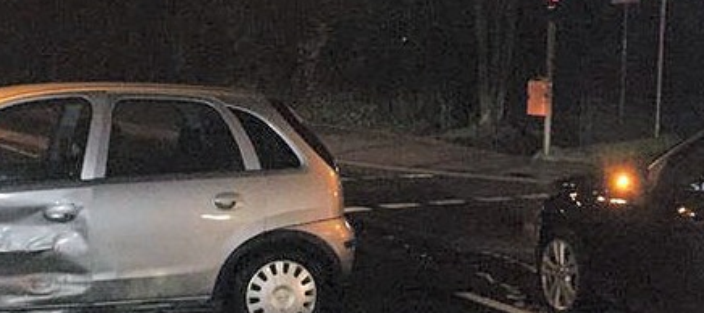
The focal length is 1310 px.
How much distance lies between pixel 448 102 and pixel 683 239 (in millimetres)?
20939

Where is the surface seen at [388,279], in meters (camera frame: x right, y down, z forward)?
(0.28, 0.96, 10.11)

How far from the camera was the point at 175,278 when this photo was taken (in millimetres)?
7382

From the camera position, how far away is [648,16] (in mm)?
31932

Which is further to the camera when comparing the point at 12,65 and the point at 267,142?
the point at 12,65

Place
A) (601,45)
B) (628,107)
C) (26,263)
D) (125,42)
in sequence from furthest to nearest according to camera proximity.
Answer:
1. (125,42)
2. (601,45)
3. (628,107)
4. (26,263)

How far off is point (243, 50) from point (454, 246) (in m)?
24.1

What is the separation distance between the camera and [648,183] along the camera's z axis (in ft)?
25.5

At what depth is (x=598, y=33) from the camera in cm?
3064

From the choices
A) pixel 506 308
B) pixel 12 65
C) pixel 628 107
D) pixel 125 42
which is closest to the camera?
pixel 506 308

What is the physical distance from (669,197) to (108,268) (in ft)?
10.4

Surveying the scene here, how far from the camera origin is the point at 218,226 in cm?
744

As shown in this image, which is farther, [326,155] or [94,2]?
[94,2]

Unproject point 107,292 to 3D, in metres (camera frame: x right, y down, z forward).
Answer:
(-1.35, 0.75, 7.22)

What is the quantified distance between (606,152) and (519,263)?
11.8m

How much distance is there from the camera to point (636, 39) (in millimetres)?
32081

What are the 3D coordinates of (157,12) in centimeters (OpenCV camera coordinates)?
(-598, -444, 4044)

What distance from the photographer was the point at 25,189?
7.05 meters

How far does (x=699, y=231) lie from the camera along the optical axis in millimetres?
7025

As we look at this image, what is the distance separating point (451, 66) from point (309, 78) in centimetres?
445

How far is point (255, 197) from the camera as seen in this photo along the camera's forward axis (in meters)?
7.54

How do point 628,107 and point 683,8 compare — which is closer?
point 628,107

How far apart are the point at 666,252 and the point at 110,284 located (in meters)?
3.09
